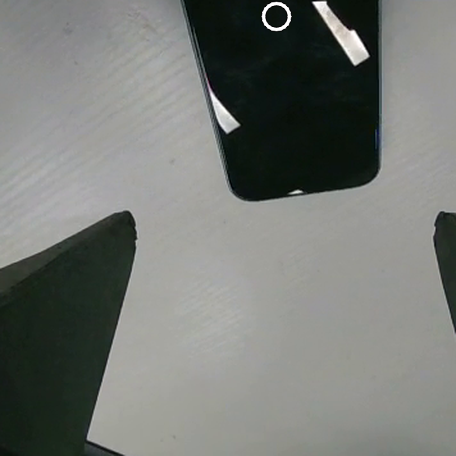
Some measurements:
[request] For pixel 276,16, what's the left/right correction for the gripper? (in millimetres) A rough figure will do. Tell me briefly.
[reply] Roughly 4mm to the left for pixel 276,16.
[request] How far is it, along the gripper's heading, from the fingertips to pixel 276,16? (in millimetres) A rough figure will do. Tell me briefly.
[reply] 76mm in the pointing direction.
